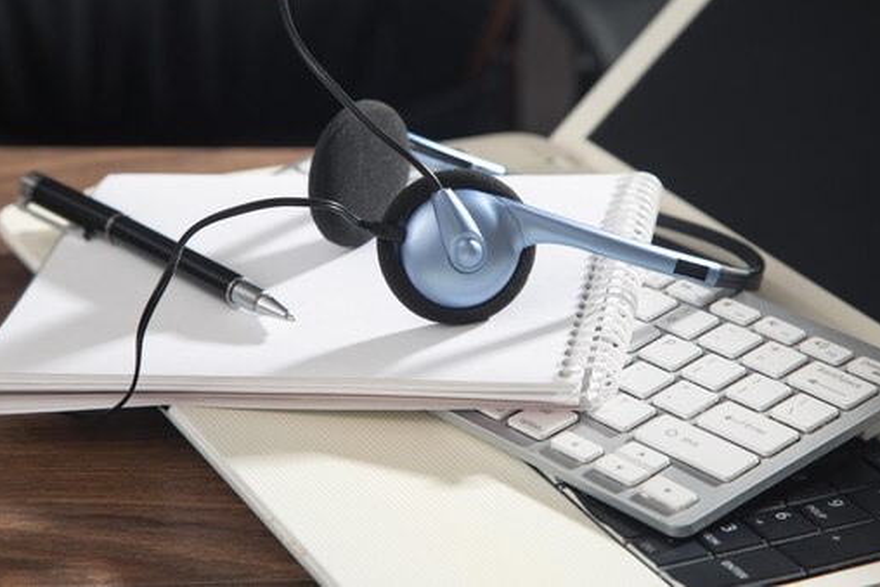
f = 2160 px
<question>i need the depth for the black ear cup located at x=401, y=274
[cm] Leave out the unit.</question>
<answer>79.5</answer>
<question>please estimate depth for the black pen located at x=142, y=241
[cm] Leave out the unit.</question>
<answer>87.2</answer>
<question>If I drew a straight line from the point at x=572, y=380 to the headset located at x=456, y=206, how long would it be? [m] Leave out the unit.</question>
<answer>0.077</answer>
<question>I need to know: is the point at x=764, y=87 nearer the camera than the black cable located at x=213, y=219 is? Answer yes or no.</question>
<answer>No.</answer>
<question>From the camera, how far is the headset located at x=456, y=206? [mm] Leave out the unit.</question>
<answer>783</answer>
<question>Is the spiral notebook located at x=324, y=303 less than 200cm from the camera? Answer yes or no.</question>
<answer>Yes.</answer>
